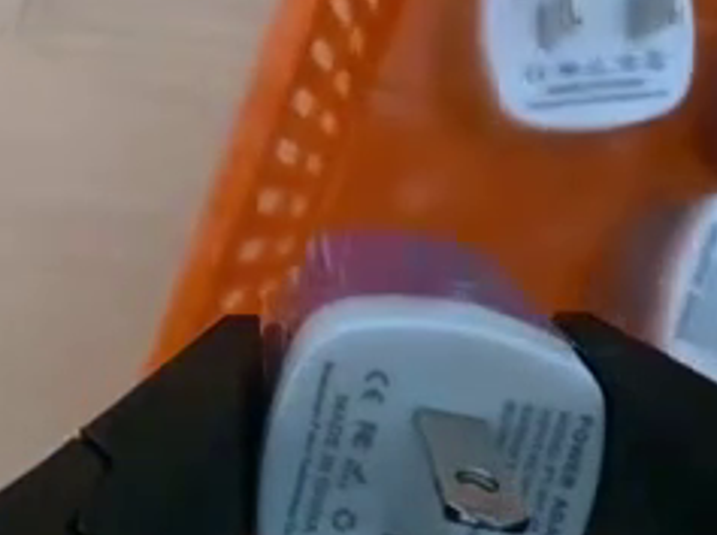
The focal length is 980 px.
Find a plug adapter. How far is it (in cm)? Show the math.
Location: (431, 466)
Edge pixels: (265, 444), (585, 523)
Span in the image = √((585 - 265)² + (523 - 444)²) = 330 px
Real span ≈ 3.0 cm
Depth = focal length × real span / span in the image = 980 × 3.0 / 330 = 8.9 cm
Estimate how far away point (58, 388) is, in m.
0.18
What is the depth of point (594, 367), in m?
0.09
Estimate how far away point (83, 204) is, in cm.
17.6
